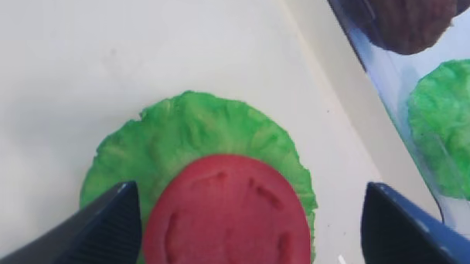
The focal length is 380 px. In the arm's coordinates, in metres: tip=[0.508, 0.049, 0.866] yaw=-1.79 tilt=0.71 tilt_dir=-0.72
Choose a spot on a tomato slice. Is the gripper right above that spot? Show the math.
Tomato slice: at (227, 240)
Spot straight below the gripper: (204, 197)
Error right in the image ~ 0.010 m
Error up in the image ~ -0.018 m
Image right, in the arm's axes = (cos(yaw), sin(yaw)) = (cos(-1.79), sin(-1.79)) = (-0.217, -0.976)
Image up, in the arm's axes = (-sin(yaw), cos(yaw)) = (0.976, -0.217)
Move = error right * image right + error up * image up = 0.010 * (-0.217, -0.976) + (-0.018) * (0.976, -0.217) = (-0.020, -0.006) m
Target = tip + move = (0.508, 0.049) + (-0.020, -0.006) = (0.488, 0.043) m
Distance to move = sqrt((-0.020)**2 + (-0.006)**2) = 0.021 m
Lined up (within 0.02 m)? 0.021 >= 0.02, so no
